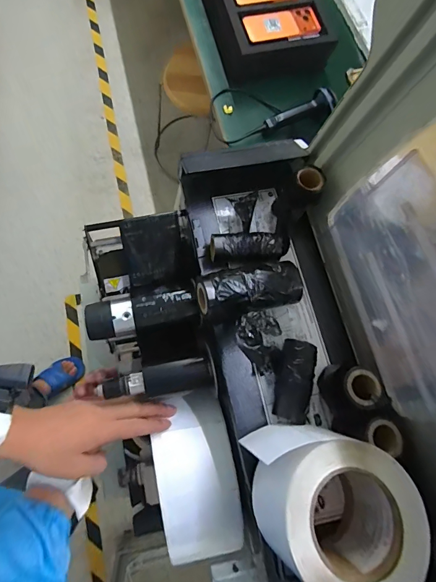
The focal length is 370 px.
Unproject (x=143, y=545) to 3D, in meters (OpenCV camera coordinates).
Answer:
(-0.236, 0.756, 1.192)

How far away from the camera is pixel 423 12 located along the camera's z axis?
0.880 feet

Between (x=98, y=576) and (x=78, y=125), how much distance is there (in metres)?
1.692

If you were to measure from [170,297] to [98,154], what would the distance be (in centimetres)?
130.8

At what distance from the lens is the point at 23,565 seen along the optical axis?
0.410 meters

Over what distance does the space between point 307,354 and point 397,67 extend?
28.1 centimetres

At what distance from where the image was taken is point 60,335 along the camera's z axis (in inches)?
52.84

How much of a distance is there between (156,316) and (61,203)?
1.303 meters

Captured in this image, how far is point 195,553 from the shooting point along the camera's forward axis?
0.475 m

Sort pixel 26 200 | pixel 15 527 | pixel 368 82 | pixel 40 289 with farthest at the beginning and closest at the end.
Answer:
pixel 26 200 → pixel 40 289 → pixel 15 527 → pixel 368 82

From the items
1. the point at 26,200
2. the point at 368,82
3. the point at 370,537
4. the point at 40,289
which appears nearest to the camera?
the point at 368,82

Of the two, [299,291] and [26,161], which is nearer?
[299,291]

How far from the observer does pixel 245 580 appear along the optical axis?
41.7 centimetres

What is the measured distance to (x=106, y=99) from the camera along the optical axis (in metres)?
1.556

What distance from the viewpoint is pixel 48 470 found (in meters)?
0.406

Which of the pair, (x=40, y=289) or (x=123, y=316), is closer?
(x=123, y=316)

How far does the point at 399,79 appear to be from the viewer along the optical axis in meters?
0.305

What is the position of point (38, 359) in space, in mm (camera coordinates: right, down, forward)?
(-664, 248, 1308)

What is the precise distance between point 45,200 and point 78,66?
73.9cm

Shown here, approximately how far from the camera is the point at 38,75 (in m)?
1.666

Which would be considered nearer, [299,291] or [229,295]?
[229,295]

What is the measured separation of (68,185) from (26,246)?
329mm

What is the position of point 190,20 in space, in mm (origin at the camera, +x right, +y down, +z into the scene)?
(-71, -716, 882)
